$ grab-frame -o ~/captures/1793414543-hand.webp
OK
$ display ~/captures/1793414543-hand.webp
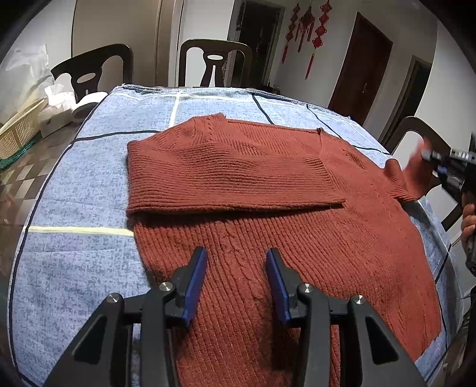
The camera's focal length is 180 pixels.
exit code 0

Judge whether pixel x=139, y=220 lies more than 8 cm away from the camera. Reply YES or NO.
YES
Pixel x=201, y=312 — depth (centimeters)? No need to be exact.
9
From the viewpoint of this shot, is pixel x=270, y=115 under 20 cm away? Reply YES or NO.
NO
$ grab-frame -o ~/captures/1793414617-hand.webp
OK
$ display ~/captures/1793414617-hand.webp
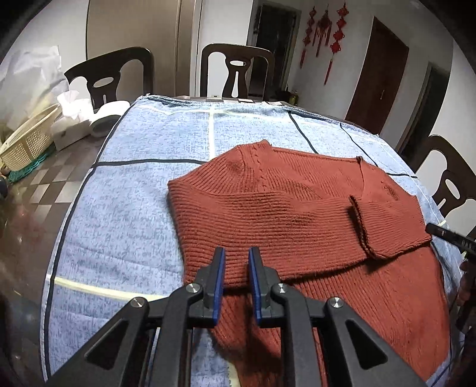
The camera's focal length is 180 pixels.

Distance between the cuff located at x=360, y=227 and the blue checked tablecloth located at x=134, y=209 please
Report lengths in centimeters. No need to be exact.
24
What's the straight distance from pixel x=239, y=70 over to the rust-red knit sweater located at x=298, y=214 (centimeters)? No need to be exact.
103
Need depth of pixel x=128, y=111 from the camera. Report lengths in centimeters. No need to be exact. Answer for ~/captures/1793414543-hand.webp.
26
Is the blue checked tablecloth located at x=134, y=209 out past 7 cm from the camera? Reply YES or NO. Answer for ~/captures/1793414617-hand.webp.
YES
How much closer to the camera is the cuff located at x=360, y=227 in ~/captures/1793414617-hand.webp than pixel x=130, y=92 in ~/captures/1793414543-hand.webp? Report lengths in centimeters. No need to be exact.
14
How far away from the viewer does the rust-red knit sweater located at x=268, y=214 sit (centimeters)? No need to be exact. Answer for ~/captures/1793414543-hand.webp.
16
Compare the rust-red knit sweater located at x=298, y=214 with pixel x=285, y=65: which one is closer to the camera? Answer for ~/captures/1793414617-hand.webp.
rust-red knit sweater located at x=298, y=214
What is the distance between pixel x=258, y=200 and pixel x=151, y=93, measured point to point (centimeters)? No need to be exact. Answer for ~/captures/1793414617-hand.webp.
67
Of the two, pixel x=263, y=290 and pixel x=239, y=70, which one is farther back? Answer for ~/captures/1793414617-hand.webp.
pixel x=239, y=70
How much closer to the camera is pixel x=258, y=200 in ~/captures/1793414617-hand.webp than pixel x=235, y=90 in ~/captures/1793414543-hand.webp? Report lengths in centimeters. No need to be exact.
21
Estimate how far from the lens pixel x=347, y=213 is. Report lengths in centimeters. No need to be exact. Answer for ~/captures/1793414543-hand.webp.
17
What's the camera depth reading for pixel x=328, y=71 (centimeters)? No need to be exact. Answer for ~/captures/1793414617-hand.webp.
187
